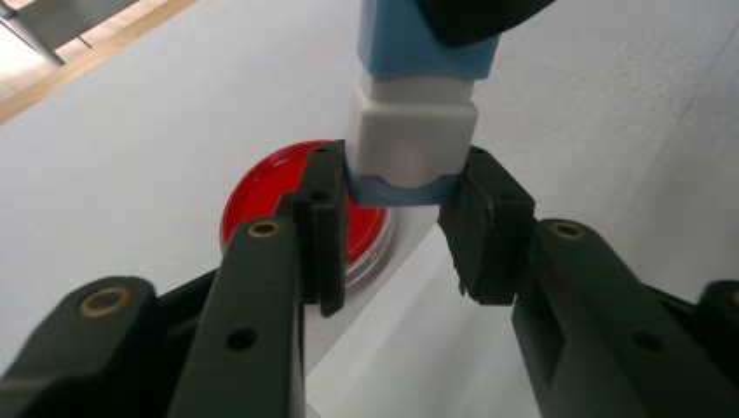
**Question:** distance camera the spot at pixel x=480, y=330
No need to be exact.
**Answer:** 0.14 m

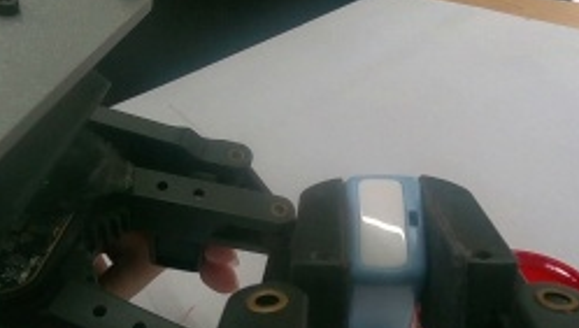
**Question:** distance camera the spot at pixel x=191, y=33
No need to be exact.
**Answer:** 1.17 m

